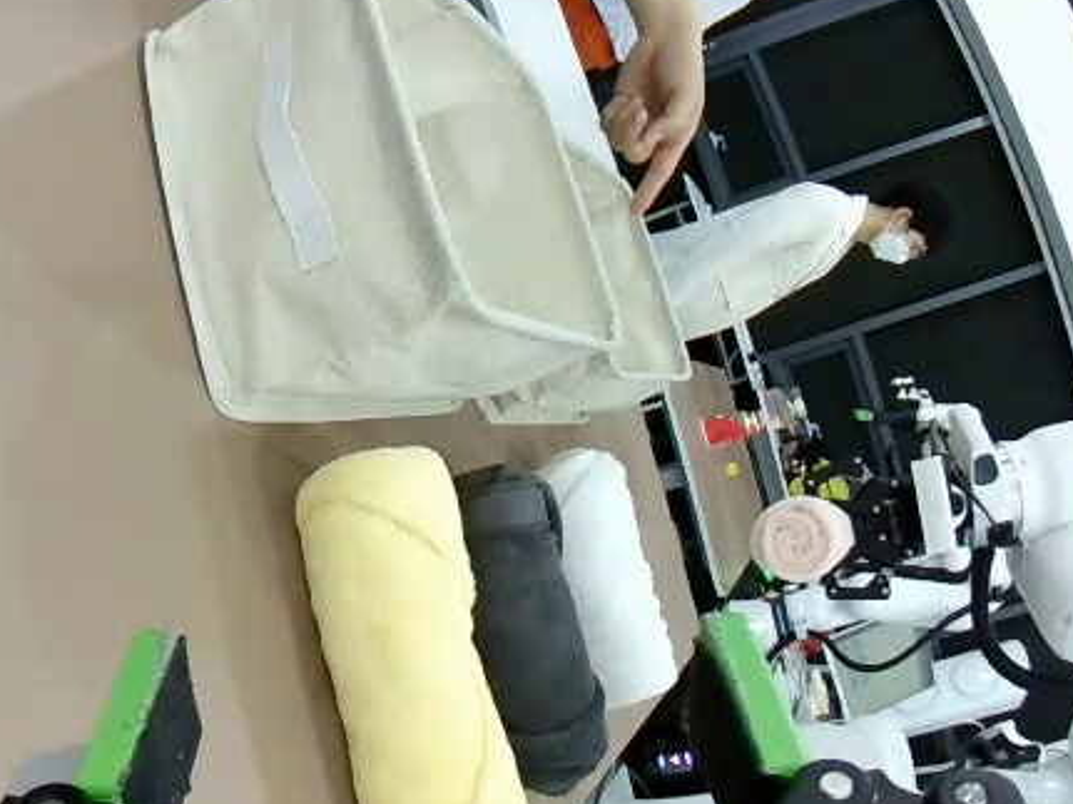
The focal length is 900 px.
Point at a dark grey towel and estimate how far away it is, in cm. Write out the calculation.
Location: (543, 685)
Endpoints: (490, 468), (568, 790)
Size in pixels = √((568 - 490)² + (790 - 468)²) = 331 px
Actual size ≈ 20.8 cm
Depth = focal length × actual size / size in pixels = 900 × 20.8 / 331 = 56.6 cm
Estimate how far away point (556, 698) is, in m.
0.519
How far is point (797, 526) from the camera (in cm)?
75.8
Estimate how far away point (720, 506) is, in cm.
237.4
